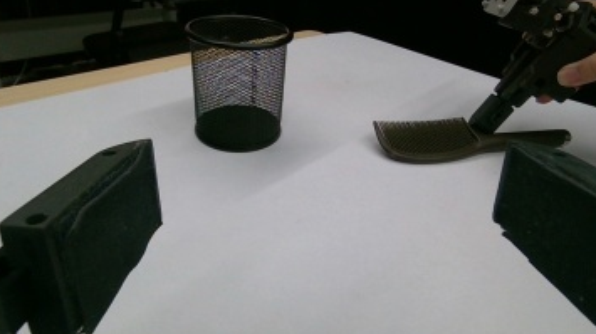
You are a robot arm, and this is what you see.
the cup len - 127 mm
